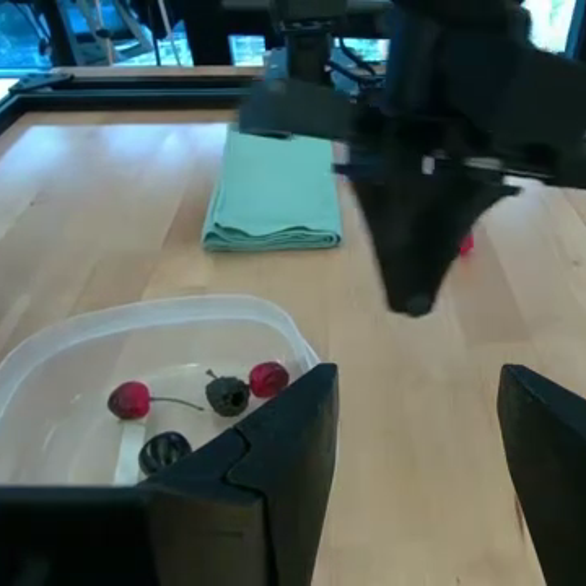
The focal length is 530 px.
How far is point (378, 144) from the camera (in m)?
0.231
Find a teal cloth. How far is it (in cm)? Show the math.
Position in the image: (274, 212)
Edge pixels: (217, 189), (336, 189)
Apparent span = 336 - 217 = 119 px
Actual span ≈ 10.8 cm
Distance from the camera = focal length · actual span / apparent span = 530 · 10.8 / 119 = 48.1 cm
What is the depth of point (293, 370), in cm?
32.4
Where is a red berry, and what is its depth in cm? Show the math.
Position in the image: (132, 397)
Edge pixels: (108, 400), (150, 400)
Apparent span = 150 - 108 = 42 px
Actual span ≈ 2.4 cm
Distance from the camera = focal length · actual span / apparent span = 530 · 2.4 / 42 = 30.3 cm
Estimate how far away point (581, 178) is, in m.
0.287
